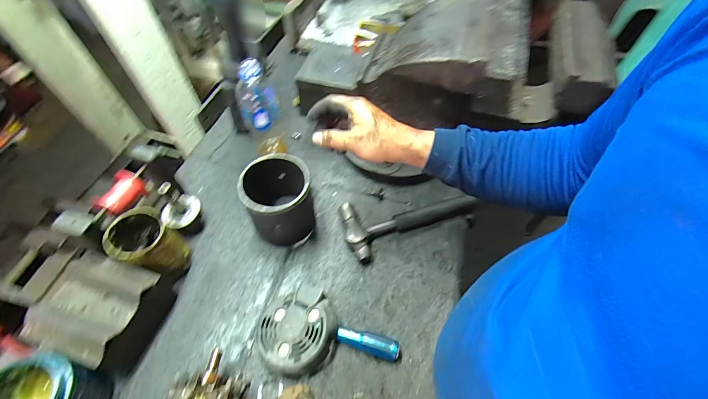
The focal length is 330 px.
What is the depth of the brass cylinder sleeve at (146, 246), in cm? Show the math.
Edge pixels: (105, 230), (191, 255)
Actual span ≈ 13.8 cm
Span in pixels = √((191 − 105)² + (255 − 230)²) = 90 px
Depth = focal length × actual span ÷ span in pixels = 330 × 13.8 ÷ 90 = 50.6 cm
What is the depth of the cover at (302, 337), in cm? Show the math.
Edge pixels: (301, 285), (301, 377)
Actual span ≈ 13.3 cm
Span in pixels = 377 − 285 = 92 px
Depth = focal length × actual span ÷ span in pixels = 330 × 13.3 ÷ 92 = 47.7 cm
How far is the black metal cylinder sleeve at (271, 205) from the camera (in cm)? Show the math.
Edge pixels: (276, 153), (276, 245)
Actual span ≈ 15.4 cm
Span in pixels = 245 − 153 = 92 px
Depth = focal length × actual span ÷ span in pixels = 330 × 15.4 ÷ 92 = 55.2 cm
